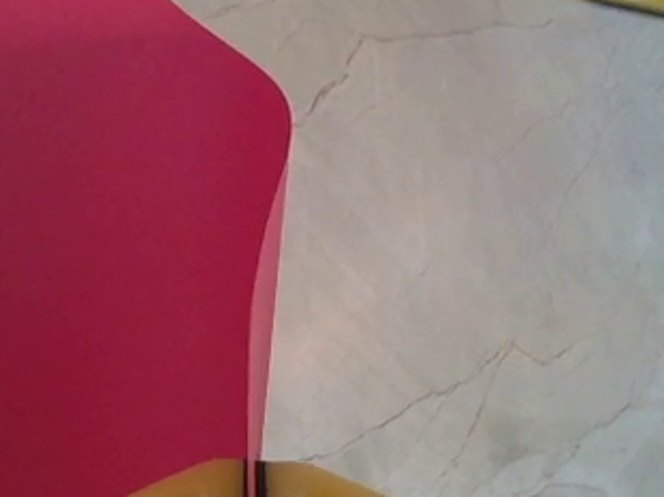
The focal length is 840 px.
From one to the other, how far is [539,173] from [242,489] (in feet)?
0.578

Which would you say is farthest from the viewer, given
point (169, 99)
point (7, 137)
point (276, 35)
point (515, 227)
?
point (515, 227)

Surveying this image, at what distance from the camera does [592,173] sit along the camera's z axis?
263mm

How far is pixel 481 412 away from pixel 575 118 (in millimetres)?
102

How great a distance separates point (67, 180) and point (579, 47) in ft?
0.622

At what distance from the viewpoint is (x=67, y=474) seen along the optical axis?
125 millimetres

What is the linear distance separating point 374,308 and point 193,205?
52mm

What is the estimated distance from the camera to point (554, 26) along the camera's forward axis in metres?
0.258

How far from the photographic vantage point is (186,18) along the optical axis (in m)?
0.153

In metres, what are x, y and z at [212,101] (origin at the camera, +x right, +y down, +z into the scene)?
(-0.022, -0.028, 0.155)

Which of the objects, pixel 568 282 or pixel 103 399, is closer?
pixel 103 399

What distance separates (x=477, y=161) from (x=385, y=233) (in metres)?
0.044

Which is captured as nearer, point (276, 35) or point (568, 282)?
point (276, 35)

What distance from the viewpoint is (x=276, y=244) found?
0.164 meters

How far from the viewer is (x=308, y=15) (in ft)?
0.584

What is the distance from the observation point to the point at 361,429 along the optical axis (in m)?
0.176

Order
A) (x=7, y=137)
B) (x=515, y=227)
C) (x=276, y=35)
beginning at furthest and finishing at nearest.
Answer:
1. (x=515, y=227)
2. (x=276, y=35)
3. (x=7, y=137)

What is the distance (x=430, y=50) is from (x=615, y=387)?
117 millimetres

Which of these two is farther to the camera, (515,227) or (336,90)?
(515,227)

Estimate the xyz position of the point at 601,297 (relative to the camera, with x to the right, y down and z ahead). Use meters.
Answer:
(0.079, 0.014, 0.258)

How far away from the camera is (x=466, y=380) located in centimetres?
20.4

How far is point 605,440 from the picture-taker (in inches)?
9.80

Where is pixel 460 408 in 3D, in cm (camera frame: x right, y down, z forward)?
(2.9, 3.7, 20.1)
